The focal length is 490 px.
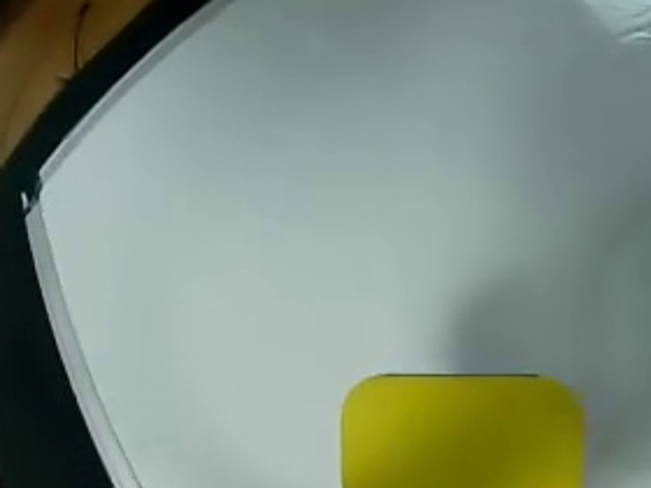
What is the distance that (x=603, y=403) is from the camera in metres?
0.142

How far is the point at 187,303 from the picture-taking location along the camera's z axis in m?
0.213

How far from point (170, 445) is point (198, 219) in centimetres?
10.1

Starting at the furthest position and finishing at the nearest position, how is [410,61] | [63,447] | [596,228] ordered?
[63,447]
[410,61]
[596,228]

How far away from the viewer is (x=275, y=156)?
0.212 meters

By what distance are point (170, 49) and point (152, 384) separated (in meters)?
0.181

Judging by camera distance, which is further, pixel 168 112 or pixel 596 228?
pixel 168 112

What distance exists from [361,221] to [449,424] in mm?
116

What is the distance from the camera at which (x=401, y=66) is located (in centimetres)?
20.1

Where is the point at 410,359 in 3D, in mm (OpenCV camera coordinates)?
(30, 41, 171)

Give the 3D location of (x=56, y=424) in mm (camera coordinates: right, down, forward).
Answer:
(-160, 87, 239)

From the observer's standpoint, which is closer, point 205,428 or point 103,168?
point 205,428

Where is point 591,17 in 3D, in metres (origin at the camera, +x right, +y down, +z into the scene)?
(0.104, -0.107, 0.177)

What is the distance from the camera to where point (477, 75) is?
18.8 centimetres

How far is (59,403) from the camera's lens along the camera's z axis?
0.240 metres

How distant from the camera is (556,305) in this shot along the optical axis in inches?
6.13

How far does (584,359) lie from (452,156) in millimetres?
90

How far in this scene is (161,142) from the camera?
0.243 meters

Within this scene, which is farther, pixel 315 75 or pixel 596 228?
pixel 315 75

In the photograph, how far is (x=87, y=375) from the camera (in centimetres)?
23.2

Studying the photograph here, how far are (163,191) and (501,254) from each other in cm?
16.0

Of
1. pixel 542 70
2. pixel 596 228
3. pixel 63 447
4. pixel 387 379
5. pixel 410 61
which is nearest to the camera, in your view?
pixel 387 379

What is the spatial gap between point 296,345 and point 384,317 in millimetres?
37
